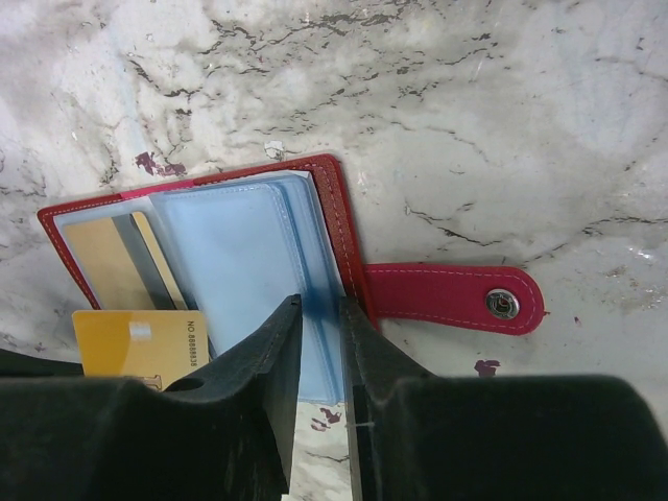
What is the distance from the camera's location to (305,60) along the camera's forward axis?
4.77 inches

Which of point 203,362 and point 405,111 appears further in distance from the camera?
point 203,362

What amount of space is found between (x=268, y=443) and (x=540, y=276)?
0.294 ft

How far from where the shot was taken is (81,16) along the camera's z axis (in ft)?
0.478

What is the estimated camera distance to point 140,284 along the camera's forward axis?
0.616 feet

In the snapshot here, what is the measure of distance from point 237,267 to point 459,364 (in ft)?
0.297

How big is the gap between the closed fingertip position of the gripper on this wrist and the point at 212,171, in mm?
65

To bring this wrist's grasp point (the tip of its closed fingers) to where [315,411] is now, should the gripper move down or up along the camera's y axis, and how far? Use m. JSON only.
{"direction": "down", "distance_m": 0.055}

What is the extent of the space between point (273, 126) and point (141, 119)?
59 mm

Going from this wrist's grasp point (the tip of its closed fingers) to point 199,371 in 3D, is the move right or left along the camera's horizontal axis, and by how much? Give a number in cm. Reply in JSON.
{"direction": "left", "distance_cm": 2.3}

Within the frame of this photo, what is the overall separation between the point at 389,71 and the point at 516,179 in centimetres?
4.6

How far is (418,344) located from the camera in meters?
0.151

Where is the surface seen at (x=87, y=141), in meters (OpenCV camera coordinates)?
(-0.107, -0.048, 0.173)

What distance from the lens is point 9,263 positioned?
24.4 centimetres

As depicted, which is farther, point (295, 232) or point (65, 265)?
point (65, 265)

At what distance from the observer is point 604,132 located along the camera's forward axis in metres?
0.100

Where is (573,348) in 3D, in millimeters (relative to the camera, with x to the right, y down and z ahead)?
(75, 30, 128)

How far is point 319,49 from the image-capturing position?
0.118 m

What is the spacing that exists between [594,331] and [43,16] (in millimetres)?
222

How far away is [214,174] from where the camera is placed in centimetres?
15.3

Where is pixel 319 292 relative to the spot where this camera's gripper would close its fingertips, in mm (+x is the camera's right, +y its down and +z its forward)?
(0, -5, -1)

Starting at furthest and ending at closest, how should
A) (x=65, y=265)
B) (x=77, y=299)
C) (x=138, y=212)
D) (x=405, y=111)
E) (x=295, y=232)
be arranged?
(x=77, y=299) > (x=65, y=265) > (x=138, y=212) > (x=295, y=232) > (x=405, y=111)

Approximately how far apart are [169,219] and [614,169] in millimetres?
150

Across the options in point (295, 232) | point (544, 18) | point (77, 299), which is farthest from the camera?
point (77, 299)

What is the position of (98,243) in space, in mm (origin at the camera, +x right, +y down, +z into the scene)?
(-110, -4, 187)

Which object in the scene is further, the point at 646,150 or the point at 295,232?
the point at 295,232

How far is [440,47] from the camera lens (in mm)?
106
